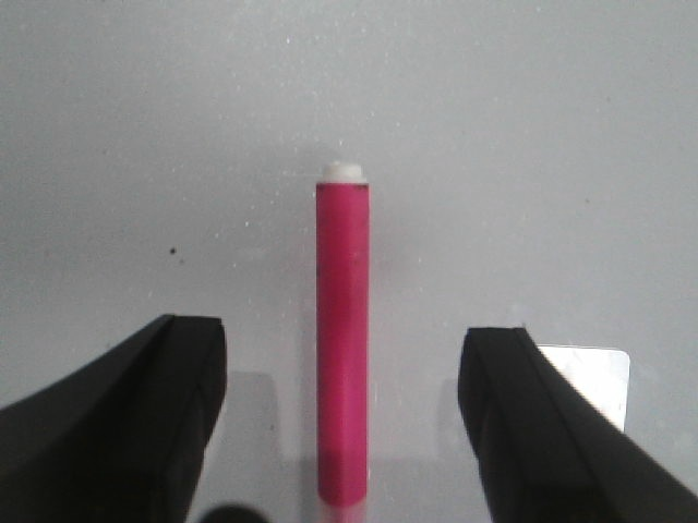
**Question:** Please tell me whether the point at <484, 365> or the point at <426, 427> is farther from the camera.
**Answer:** The point at <426, 427> lies farther out.

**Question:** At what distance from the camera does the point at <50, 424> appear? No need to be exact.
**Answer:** The camera is 0.07 m from the point at <50, 424>.

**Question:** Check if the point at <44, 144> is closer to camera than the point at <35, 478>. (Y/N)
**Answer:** N.

